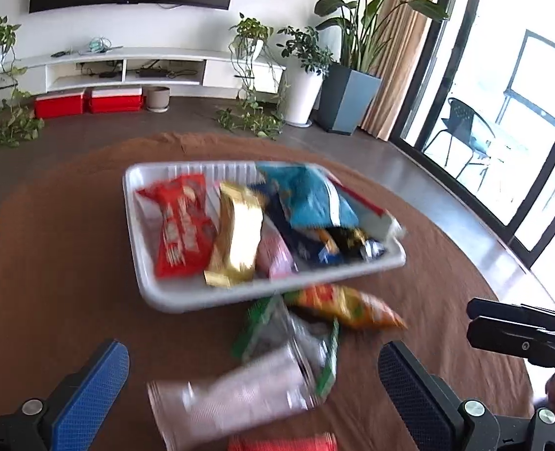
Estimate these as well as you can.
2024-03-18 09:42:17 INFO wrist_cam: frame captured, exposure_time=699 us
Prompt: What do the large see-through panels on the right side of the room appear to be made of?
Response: Glass

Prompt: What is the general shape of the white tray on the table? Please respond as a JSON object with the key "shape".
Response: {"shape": "rectangular with rounded corners"}

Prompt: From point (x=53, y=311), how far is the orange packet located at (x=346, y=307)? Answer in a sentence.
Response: That's roughly 24.6 centimetres.

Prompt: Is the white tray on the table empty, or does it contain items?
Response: It contains items

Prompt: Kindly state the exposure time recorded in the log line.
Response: 699 us

